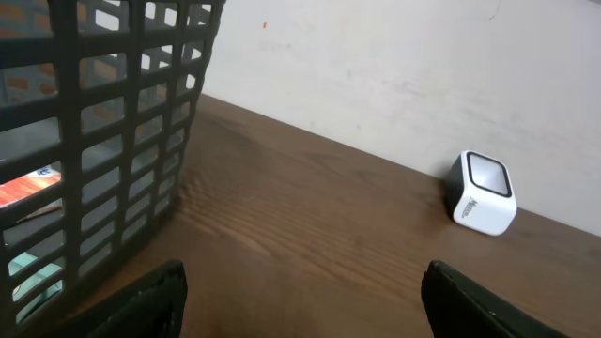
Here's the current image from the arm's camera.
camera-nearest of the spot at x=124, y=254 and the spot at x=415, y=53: The spot at x=124, y=254.
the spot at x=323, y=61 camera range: 0.562m.
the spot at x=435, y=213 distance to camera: 0.496m.
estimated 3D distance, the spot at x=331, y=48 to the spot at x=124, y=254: 0.462m.
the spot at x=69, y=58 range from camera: 0.113m.
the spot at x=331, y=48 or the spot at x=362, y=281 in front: The spot at x=362, y=281.
